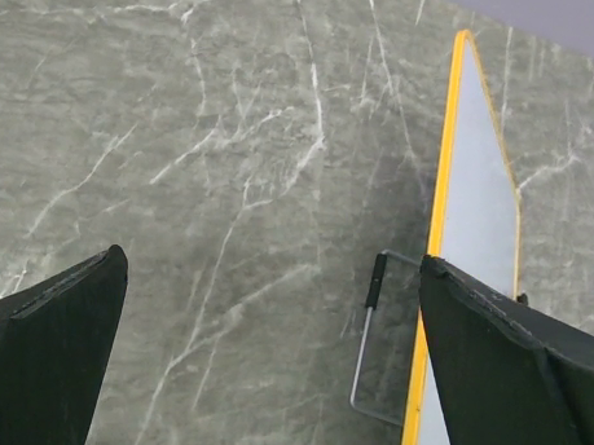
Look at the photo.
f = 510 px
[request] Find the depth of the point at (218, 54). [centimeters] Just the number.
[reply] 49.3
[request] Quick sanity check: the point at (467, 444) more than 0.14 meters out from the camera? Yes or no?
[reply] no
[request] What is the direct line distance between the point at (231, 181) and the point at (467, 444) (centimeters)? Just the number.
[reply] 37.1
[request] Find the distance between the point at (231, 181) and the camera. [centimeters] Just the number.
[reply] 45.7
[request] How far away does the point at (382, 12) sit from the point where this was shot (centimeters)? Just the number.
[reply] 61.1
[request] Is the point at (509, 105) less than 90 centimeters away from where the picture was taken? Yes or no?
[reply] yes
